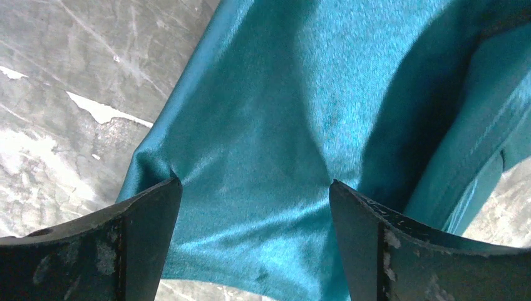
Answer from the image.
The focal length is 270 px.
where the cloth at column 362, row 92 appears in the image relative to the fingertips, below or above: Above.
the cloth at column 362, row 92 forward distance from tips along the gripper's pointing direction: 3 cm.
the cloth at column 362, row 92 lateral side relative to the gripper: Right.
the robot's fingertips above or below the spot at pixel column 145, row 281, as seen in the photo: Above.
